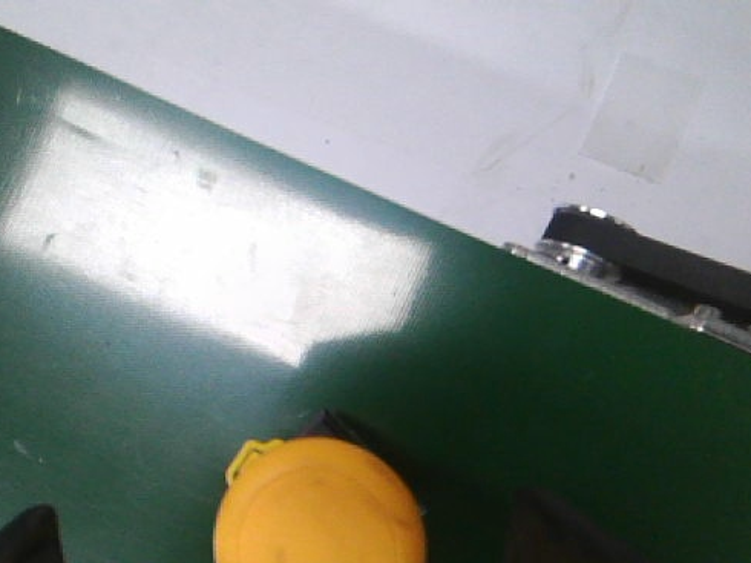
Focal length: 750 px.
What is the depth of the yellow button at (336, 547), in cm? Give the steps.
Real span ≈ 3.7 cm
Opposite edges: (215, 547), (425, 547)
Span in the image = 425 - 215 = 210 px
Depth = focal length * real span / span in the image = 750 * 3.7 / 210 = 13.2 cm
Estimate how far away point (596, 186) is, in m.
0.27
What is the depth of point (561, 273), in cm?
20.3
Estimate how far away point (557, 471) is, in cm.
20.1
